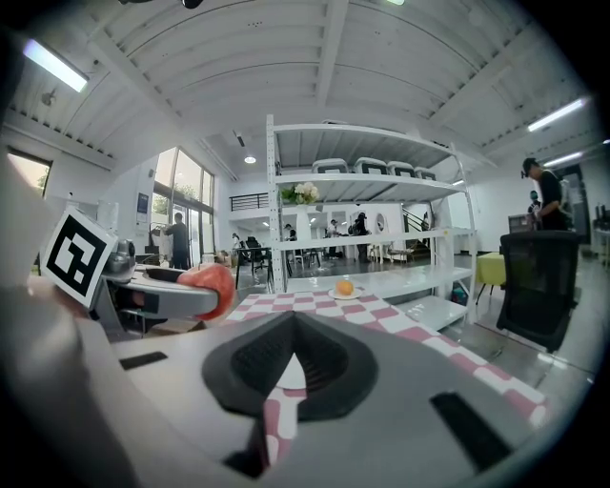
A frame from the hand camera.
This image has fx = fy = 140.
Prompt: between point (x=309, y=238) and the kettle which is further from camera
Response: No kettle in view, so I can't say.

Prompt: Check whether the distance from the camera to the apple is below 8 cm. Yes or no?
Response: No.

